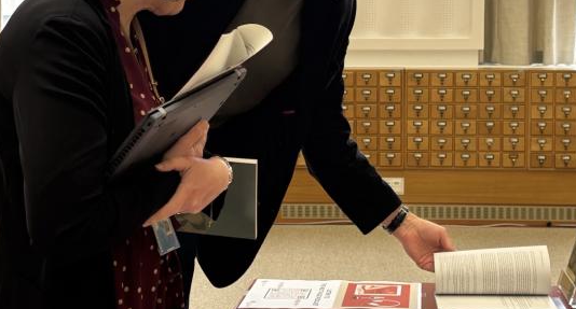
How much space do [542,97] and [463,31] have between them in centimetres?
69

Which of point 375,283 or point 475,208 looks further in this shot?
point 475,208

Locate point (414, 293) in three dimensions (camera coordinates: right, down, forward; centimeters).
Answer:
(29, 32, 225)

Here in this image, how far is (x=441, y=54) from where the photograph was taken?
21.0 ft

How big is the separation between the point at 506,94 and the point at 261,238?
163 inches

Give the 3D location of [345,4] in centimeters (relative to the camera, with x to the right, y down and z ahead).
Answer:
(14, -37, 236)

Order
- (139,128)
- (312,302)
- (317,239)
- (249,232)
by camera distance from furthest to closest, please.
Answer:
(317,239) → (312,302) → (249,232) → (139,128)

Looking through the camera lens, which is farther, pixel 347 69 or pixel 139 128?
pixel 347 69

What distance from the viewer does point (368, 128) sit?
6274mm

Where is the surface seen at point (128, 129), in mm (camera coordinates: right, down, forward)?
(-224, -35, 1397)

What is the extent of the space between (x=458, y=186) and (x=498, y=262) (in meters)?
4.23

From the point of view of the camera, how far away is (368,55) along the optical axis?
645 centimetres

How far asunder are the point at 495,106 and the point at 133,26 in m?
4.83

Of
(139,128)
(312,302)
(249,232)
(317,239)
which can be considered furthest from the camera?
(317,239)

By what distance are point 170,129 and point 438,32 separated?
527cm

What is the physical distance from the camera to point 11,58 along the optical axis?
1.28 metres

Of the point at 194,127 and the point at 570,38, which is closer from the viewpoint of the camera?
the point at 194,127

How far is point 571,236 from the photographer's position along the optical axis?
5.91 meters

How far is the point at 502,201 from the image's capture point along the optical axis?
246 inches

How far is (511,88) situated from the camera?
6.14 metres

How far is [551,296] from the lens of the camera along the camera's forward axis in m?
2.12

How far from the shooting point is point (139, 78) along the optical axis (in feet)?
4.85

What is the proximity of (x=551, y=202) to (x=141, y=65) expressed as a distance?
5050 mm
